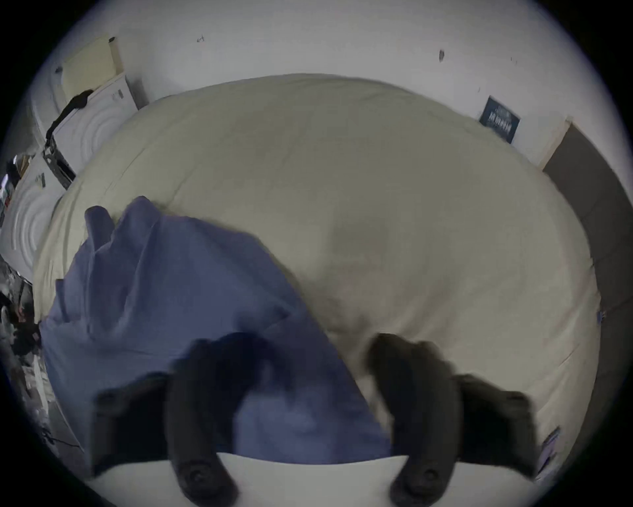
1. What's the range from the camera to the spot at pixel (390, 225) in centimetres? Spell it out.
fifteen centimetres
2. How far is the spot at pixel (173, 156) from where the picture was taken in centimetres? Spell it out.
twenty centimetres
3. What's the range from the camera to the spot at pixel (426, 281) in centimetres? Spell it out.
thirteen centimetres
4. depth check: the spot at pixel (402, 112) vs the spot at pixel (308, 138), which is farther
the spot at pixel (402, 112)
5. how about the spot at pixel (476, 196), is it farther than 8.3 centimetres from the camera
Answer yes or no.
yes
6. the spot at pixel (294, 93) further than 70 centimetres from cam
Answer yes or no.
no
